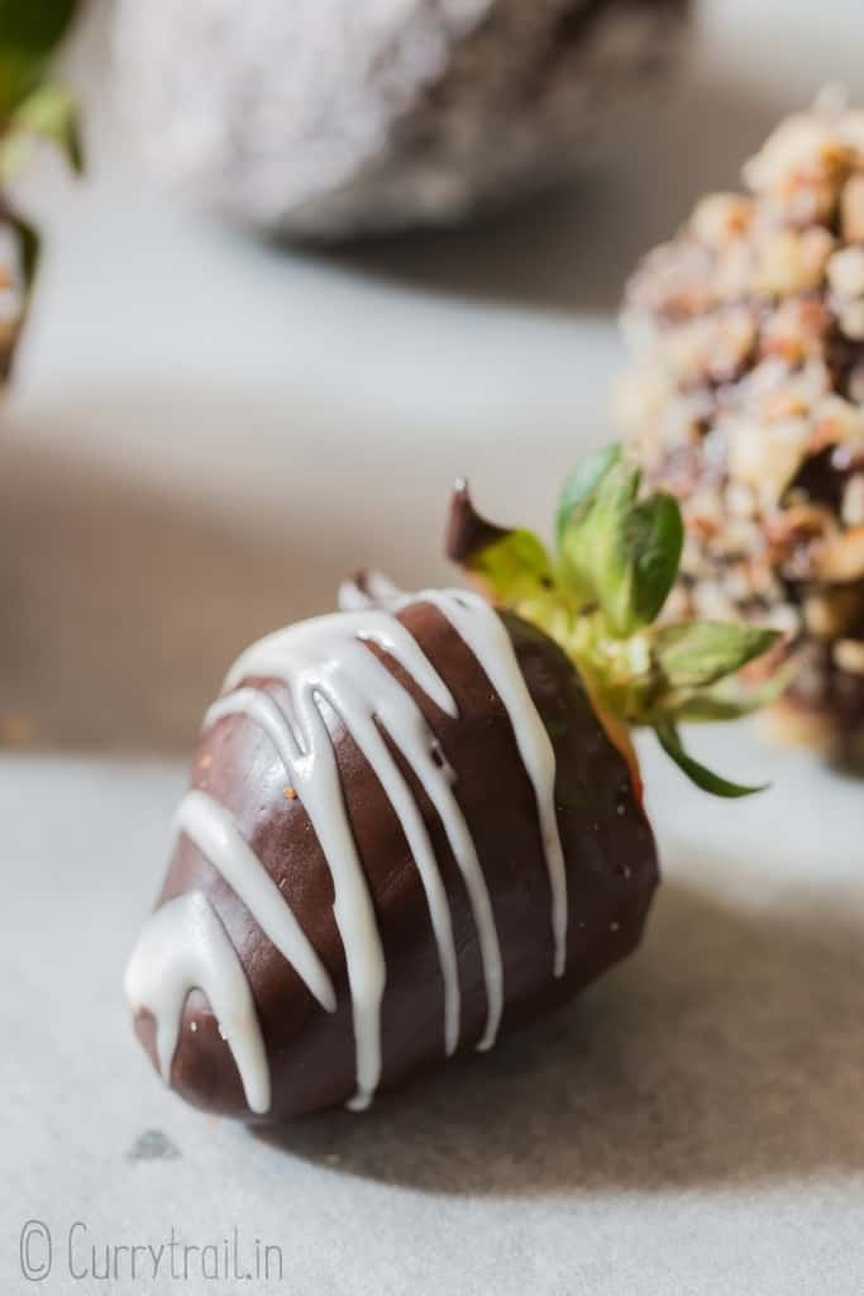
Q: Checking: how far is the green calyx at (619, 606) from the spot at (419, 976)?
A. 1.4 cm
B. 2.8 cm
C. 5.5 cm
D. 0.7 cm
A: B
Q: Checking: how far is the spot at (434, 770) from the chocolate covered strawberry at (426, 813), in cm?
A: 0.3 cm.
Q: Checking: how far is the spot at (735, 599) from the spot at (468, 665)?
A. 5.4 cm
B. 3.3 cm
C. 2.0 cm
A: B
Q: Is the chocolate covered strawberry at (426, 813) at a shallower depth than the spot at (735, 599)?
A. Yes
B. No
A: A
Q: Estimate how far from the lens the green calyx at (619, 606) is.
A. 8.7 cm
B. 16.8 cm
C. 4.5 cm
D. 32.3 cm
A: B
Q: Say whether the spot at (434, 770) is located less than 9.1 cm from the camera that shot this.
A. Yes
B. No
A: B
